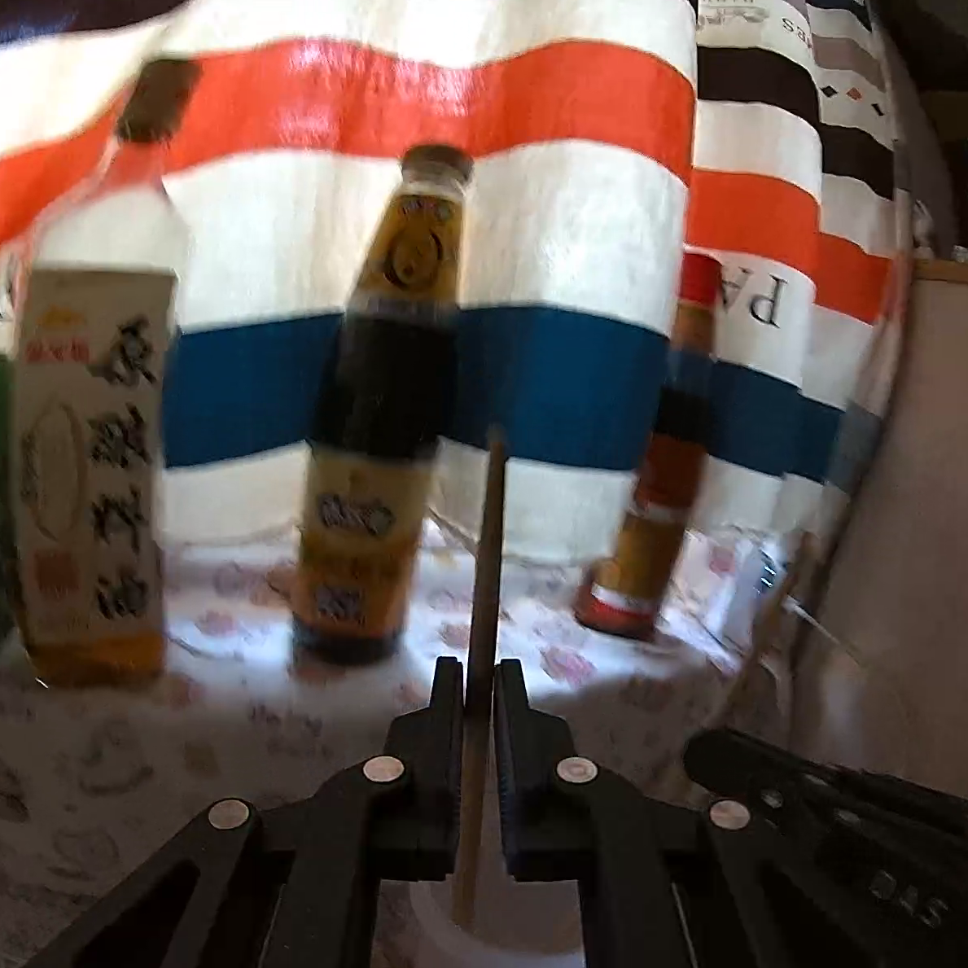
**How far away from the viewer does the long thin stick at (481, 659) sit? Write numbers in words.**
Twelve centimetres.

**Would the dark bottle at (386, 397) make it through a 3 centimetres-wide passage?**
Nope.

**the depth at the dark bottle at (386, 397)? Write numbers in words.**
Twenty centimetres.

